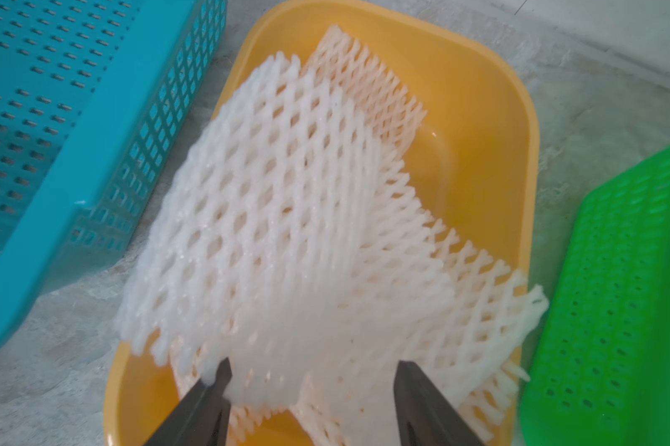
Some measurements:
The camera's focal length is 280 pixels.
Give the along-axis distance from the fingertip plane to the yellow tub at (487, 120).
Approximately 121mm

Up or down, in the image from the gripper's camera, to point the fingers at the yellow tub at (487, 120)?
Up

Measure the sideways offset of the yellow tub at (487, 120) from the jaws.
109mm to the right

